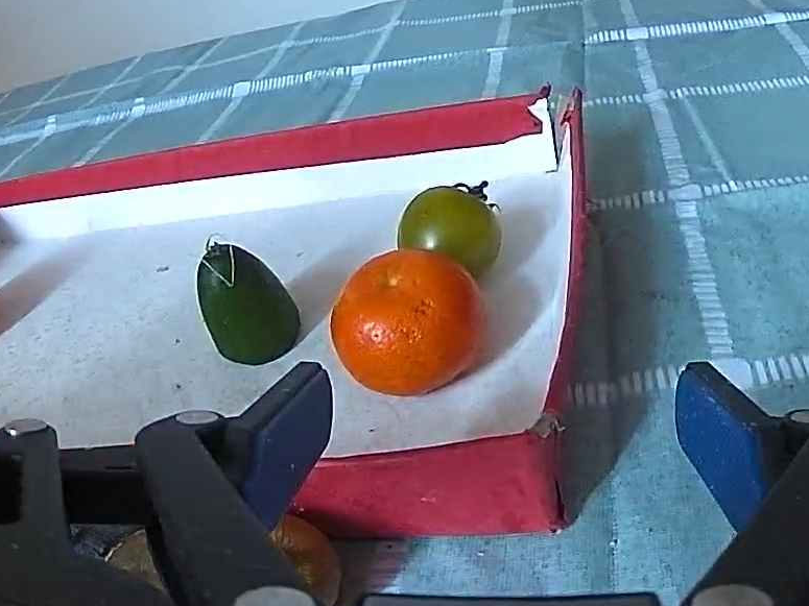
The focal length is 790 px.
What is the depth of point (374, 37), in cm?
57.1
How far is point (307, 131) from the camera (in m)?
0.333
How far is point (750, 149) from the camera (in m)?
0.324
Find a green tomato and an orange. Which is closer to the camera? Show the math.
Green tomato: pixel (457, 223), depth ≈ 25.2 cm
Orange: pixel (410, 313), depth ≈ 20.9 cm
Comparison: 20.9 < 25.2
Closer to the camera: orange
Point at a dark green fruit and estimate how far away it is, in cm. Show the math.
Position in the image: (248, 308)
Edges: (213, 240), (272, 359)
Size in the image = √((272 − 213)² + (359 − 240)²) = 133 px
Real size ≈ 4.3 cm
Depth = focal length × real size / size in the image = 790 × 4.3 / 133 = 25.5 cm
